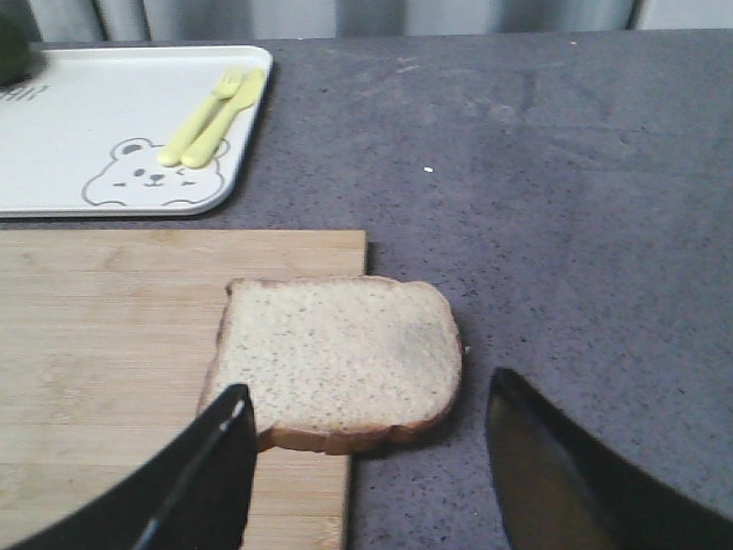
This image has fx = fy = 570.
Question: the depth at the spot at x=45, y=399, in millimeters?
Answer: About 325 millimeters from the camera.

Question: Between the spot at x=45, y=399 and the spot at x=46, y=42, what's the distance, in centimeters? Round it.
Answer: It comes to 54 centimeters.

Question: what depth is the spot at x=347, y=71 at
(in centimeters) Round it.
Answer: Approximately 60 centimeters.

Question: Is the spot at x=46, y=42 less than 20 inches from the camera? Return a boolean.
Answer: false

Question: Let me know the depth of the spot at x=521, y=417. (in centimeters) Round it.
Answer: 9 centimeters from the camera.

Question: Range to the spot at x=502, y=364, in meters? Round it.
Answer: Roughly 0.34 meters from the viewpoint.

